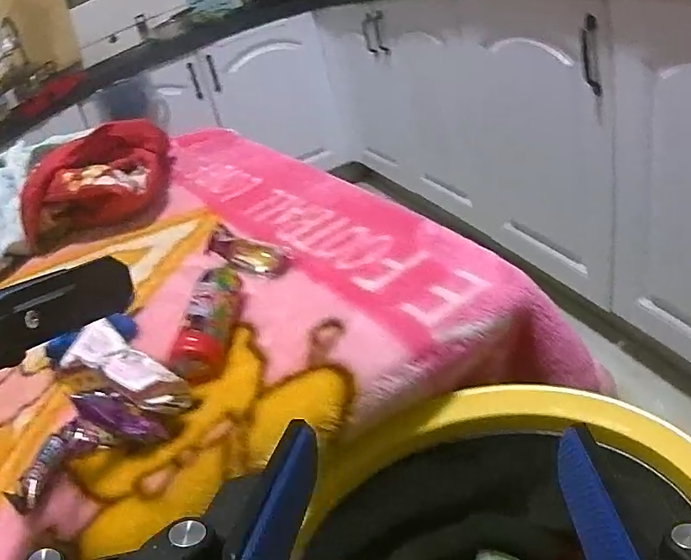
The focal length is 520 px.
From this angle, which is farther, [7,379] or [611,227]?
[611,227]

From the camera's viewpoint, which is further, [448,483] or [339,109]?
[339,109]

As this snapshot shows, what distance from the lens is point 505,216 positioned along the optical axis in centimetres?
110.7

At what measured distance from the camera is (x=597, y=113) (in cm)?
70.7

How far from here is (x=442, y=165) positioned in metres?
1.283

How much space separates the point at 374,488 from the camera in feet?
0.975

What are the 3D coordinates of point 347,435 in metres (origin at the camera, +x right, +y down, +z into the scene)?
(0.000, 0.084, 0.274)

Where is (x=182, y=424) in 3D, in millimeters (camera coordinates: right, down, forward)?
(-96, 80, 279)

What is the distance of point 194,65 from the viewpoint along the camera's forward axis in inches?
60.16

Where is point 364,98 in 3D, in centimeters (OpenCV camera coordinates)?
(4.5, -56.8, 155.3)

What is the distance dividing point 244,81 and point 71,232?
111.9 cm

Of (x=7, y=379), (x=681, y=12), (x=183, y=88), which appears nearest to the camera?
(x=7, y=379)

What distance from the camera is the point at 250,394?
286 mm

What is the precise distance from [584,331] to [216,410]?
0.905 metres

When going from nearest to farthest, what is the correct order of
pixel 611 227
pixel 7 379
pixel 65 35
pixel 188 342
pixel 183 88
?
pixel 188 342 < pixel 7 379 < pixel 611 227 < pixel 183 88 < pixel 65 35

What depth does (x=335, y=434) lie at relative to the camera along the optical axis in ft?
0.881

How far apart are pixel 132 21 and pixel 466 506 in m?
2.188

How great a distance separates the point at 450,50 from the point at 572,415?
3.076ft

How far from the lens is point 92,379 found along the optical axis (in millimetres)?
328

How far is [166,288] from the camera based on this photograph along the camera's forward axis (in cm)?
42.5

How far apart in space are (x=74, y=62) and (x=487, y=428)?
7.150 feet

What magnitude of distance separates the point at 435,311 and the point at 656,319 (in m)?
0.663

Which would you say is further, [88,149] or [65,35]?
[65,35]
